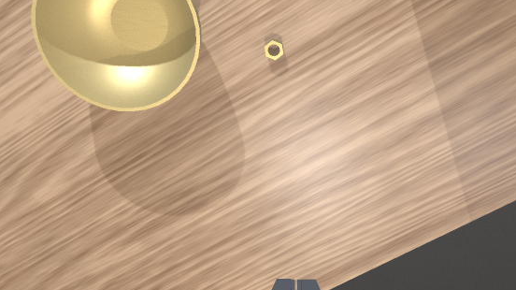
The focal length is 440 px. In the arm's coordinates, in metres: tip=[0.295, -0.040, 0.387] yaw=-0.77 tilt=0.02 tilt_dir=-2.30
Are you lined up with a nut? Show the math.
Nut: at (269, 53)
Where the gripper would land: (299, 54)
Offset right in the picture ~ -0.027 m
Offset up in the picture ~ 0.002 m
Picture right, in the arm's axes = (cos(yaw), sin(yaw)) = (cos(-0.77), sin(-0.77)) = (0.718, -0.696)
Picture up, in the arm's axes = (-sin(yaw), cos(yaw)) = (0.696, 0.718)
Move = offset right * picture right + offset up * picture up = -0.027 * (0.718, -0.696) + 0.002 * (0.696, 0.718) = (-0.018, 0.020) m
Target = tip + move = (0.295, -0.040) + (-0.018, 0.020) = (0.277, -0.020) m
Distance to move = sqrt((-0.018)**2 + 0.020**2) = 0.027 m
Lined up (within 0.02 m)? 0.027 >= 0.02, so no
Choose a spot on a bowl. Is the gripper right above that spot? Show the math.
Bowl: at (116, 27)
Where the gripper would land: (299, 54)
Offset right in the picture ~ -0.164 m
Offset up in the picture ~ 0.023 m
Picture right, in the arm's axes = (cos(yaw), sin(yaw)) = (cos(-0.77), sin(-0.77)) = (0.718, -0.696)
Picture up, in the arm's axes = (-sin(yaw), cos(yaw)) = (0.696, 0.718)
Move = offset right * picture right + offset up * picture up = -0.164 * (0.718, -0.696) + 0.023 * (0.696, 0.718) = (-0.102, 0.131) m
Target = tip + move = (0.295, -0.040) + (-0.102, 0.131) = (0.193, 0.091) m
Distance to move = sqrt((-0.102)**2 + 0.131**2) = 0.166 m
Lined up (within 0.02 m)? 0.166 >= 0.02, so no
